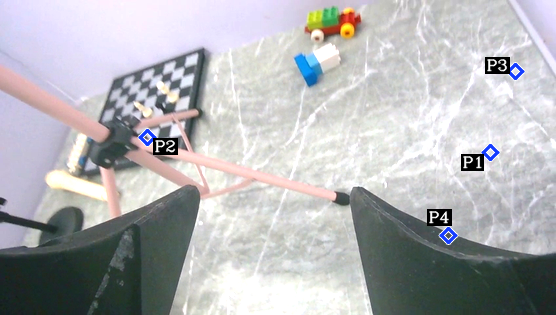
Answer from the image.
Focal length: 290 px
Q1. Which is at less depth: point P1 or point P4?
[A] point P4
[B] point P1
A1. A

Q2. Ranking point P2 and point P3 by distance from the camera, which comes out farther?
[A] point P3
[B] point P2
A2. B

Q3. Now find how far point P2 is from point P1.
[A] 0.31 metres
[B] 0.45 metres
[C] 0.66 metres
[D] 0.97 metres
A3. C

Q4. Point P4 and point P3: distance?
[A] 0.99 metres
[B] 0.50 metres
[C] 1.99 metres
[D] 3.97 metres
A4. B

